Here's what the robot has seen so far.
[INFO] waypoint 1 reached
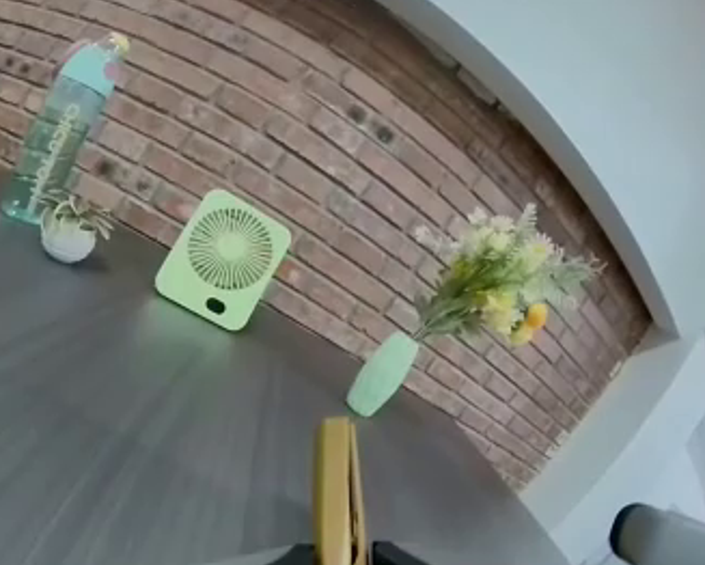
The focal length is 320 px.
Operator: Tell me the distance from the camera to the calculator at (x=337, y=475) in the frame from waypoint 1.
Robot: 101 millimetres
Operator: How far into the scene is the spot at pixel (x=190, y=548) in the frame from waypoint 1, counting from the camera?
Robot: 110 millimetres
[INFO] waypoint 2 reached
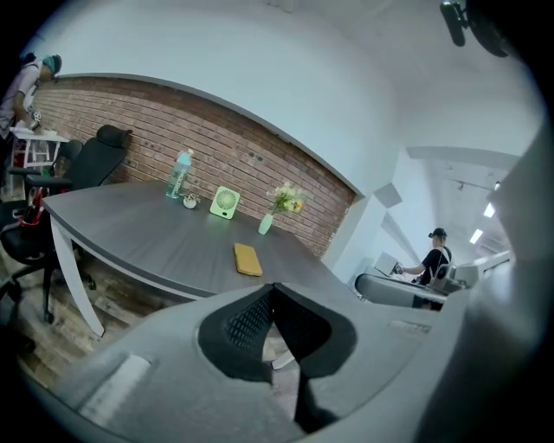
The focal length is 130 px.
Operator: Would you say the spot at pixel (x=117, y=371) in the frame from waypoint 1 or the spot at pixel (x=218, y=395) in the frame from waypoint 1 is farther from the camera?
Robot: the spot at pixel (x=218, y=395) in the frame from waypoint 1
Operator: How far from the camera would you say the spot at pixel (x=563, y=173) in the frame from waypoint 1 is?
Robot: 742 millimetres
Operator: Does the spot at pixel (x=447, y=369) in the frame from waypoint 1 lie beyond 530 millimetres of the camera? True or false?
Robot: true
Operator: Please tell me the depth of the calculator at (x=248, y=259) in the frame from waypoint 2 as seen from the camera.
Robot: 410 millimetres
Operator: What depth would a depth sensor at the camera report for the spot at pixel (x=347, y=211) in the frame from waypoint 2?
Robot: 1326 millimetres
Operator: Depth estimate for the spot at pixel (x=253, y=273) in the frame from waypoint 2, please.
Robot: 359 millimetres
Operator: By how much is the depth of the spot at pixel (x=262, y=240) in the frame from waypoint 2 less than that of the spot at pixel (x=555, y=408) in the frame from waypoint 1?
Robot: 207 millimetres
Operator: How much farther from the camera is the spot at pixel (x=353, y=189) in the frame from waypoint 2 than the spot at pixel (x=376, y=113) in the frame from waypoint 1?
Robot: 481 millimetres
